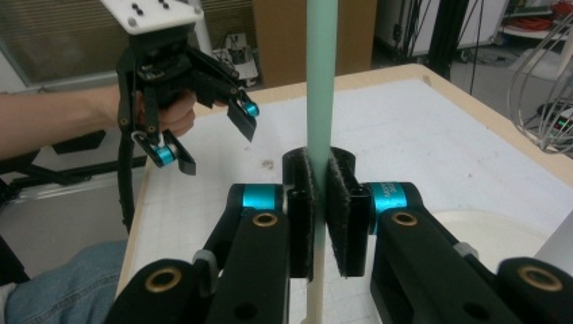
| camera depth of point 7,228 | 1.21 metres |
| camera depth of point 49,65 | 2.32 metres |
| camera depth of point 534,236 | 0.28 metres |
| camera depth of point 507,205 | 0.33 metres |
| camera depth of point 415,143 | 0.43 metres |
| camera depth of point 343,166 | 0.09 metres |
